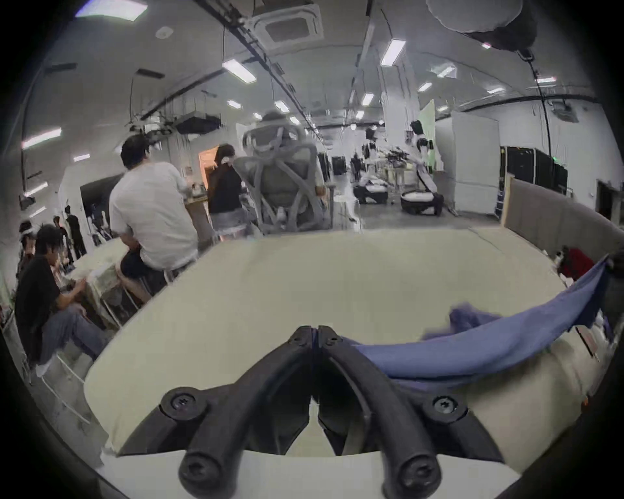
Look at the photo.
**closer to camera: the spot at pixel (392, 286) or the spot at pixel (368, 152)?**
the spot at pixel (392, 286)

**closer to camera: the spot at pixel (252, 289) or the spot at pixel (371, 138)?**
the spot at pixel (252, 289)

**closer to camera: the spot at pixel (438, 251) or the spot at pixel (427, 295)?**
the spot at pixel (427, 295)

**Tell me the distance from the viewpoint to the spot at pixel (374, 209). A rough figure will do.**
318 centimetres

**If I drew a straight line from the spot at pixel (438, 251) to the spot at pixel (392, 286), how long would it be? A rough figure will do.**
36 centimetres

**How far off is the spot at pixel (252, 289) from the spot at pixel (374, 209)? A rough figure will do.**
302 centimetres

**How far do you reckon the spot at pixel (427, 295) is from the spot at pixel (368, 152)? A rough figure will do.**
338 centimetres

